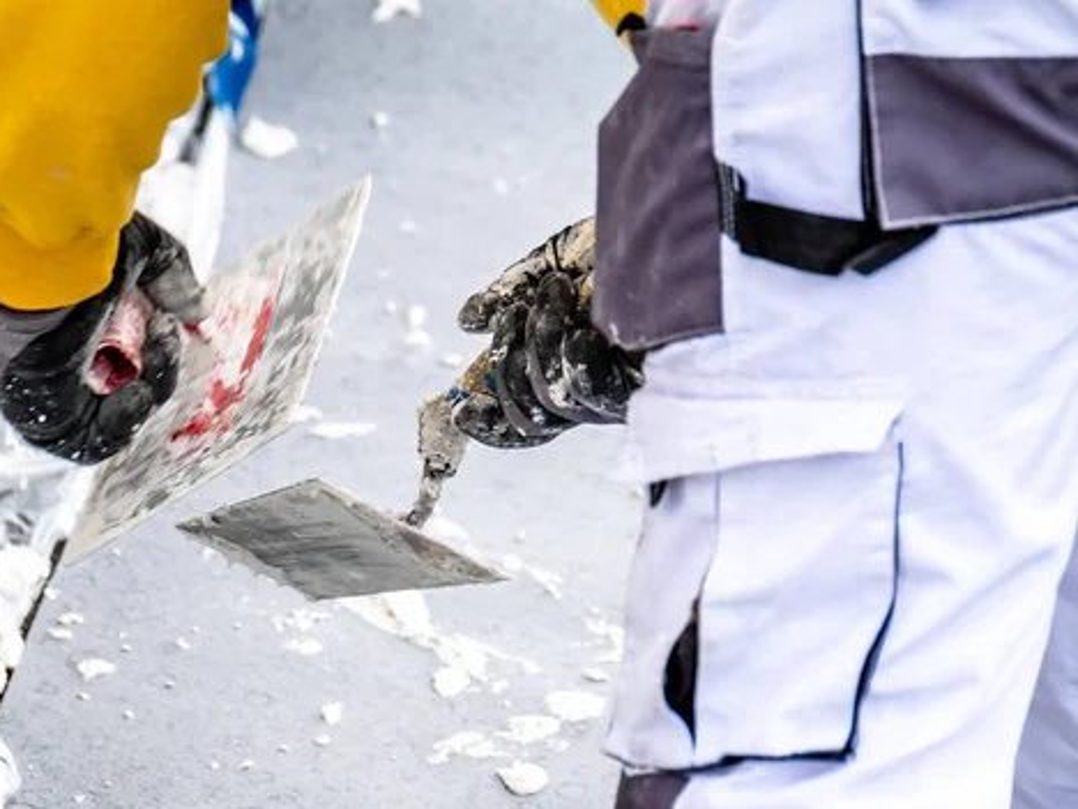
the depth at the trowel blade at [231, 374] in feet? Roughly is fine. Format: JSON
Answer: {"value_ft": 5}
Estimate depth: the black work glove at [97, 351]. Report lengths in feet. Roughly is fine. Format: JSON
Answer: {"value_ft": 5}
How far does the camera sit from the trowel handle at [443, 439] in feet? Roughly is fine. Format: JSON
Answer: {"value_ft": 6}
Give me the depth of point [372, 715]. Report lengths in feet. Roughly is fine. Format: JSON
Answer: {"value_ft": 6}
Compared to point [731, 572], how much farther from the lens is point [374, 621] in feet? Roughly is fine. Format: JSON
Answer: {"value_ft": 3}
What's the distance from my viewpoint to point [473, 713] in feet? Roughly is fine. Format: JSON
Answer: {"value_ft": 6}
